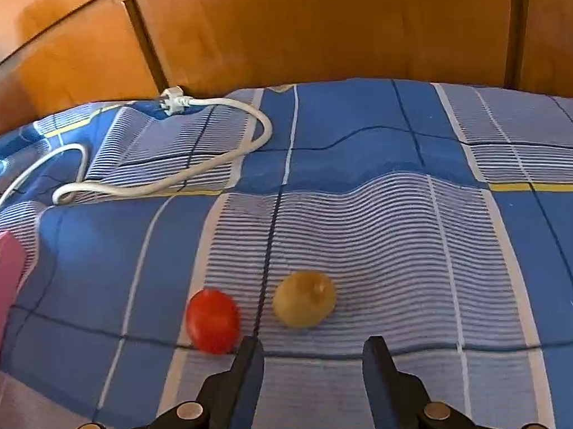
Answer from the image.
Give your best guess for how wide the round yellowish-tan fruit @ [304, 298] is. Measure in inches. Roughly 1.1 in.
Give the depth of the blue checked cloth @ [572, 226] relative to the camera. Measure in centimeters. I'd estimate 16.3 cm.
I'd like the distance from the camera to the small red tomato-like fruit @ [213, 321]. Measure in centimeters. Somewhere near 14.4 cm.
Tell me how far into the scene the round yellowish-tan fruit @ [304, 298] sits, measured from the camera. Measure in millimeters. Close to 144 mm.
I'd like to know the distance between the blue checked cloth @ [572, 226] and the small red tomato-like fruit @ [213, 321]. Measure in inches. The distance is about 8.1 in.
